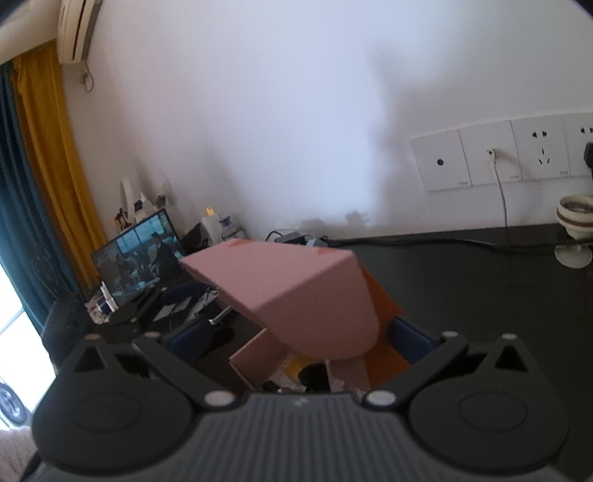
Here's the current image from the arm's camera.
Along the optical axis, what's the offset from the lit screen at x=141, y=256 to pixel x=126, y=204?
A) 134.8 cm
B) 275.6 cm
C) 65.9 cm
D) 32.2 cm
D
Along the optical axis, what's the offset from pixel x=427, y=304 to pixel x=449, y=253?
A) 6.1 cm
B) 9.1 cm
A
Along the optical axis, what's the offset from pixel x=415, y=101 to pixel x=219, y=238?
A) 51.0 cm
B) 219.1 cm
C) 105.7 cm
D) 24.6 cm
A
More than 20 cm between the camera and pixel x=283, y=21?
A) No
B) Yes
B
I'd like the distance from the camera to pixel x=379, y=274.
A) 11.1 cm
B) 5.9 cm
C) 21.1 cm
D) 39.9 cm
D
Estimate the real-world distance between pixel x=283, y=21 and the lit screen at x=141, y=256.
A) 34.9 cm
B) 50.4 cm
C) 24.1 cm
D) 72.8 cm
D
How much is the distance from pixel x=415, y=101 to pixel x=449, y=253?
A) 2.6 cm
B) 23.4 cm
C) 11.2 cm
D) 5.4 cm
B
